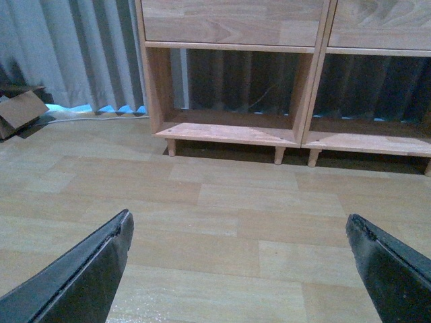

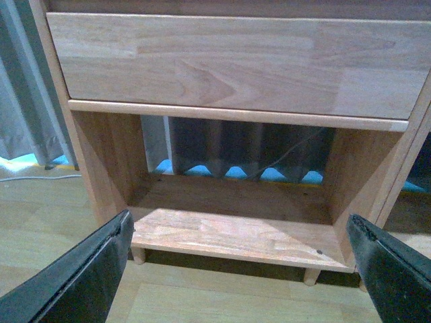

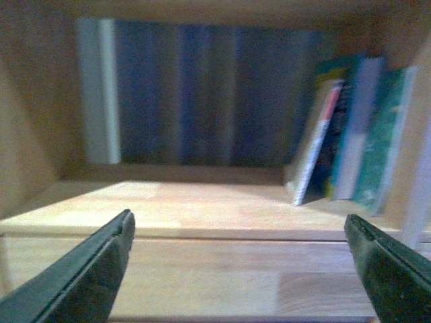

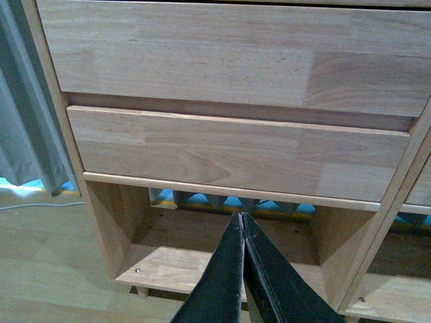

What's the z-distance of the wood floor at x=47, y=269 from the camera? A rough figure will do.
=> 85 cm.
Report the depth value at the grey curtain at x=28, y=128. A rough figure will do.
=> 97 cm.
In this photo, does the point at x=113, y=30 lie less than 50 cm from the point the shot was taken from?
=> Yes.
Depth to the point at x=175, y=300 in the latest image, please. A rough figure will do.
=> 77 cm.
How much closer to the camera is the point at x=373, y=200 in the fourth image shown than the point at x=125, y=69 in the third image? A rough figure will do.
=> 20 cm.
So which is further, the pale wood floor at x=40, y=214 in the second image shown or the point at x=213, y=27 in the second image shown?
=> The pale wood floor at x=40, y=214 in the second image shown.
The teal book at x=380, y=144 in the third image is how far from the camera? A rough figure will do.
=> 40 cm.
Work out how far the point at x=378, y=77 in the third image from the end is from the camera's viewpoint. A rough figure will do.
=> 37 cm.
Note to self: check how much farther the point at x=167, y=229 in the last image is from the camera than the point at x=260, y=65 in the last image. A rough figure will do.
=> 49 cm.
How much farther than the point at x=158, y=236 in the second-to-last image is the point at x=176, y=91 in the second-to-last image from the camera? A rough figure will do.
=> 32 cm.
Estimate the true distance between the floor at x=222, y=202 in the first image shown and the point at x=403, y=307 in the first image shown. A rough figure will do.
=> 85 cm.
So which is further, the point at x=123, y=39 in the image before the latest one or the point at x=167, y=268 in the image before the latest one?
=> The point at x=123, y=39 in the image before the latest one.
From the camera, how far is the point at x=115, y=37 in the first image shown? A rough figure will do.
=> 123 cm.
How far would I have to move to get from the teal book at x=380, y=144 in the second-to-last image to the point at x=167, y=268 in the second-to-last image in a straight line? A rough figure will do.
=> 36 cm.
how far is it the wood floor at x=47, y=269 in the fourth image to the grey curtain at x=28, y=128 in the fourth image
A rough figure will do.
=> 51 cm.
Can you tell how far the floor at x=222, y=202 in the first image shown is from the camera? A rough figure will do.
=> 92 cm.
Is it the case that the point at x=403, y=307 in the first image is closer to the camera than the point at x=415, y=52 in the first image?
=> Yes.
